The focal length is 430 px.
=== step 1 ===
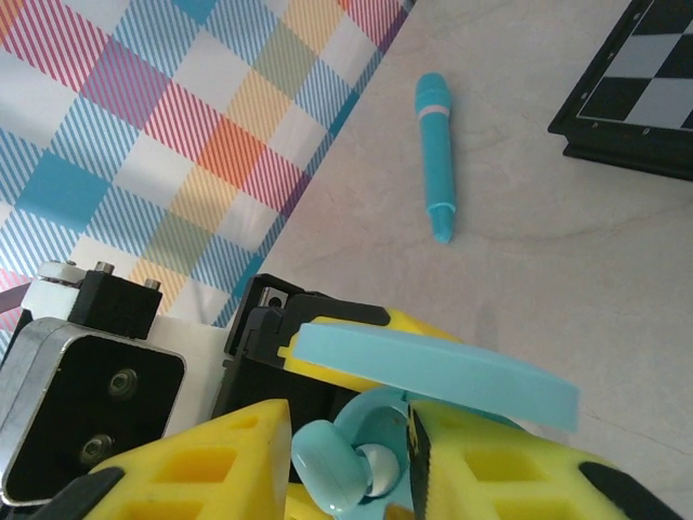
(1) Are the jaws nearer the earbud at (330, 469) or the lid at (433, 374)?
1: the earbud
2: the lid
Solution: 1
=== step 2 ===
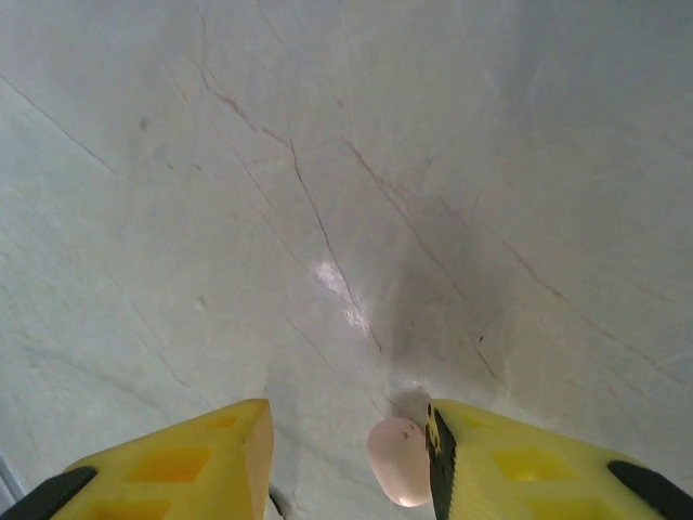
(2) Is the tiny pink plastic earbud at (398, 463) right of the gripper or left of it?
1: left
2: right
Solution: 2
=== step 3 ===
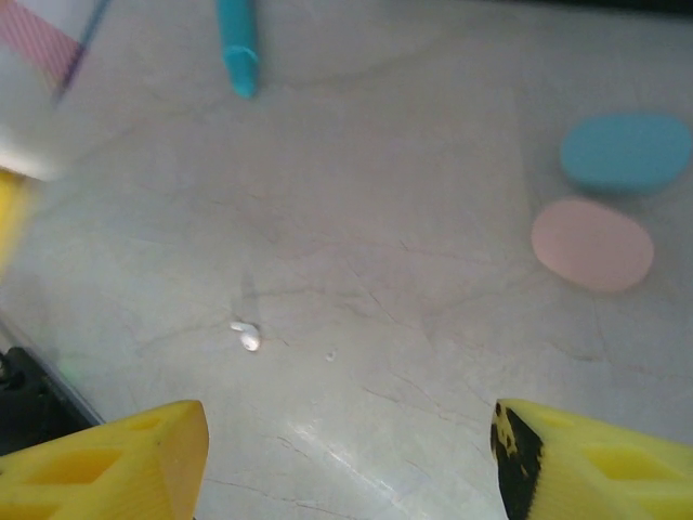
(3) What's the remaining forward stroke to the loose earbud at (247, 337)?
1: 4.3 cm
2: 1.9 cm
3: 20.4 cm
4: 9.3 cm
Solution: 3
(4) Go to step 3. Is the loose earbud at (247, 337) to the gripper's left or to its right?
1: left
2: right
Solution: 1
